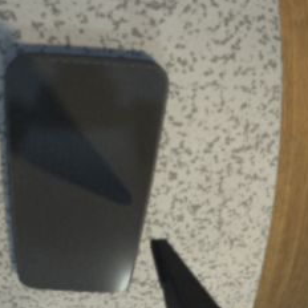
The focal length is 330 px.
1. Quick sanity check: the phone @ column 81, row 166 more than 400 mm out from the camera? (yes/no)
no
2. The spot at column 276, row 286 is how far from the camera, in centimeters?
approx. 176.0 cm
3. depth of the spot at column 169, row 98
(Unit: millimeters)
approx. 148 mm
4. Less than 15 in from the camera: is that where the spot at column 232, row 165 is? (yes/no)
yes
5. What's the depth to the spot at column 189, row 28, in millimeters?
approx. 134 mm
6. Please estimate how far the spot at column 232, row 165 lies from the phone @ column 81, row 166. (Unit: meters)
approx. 0.079 m
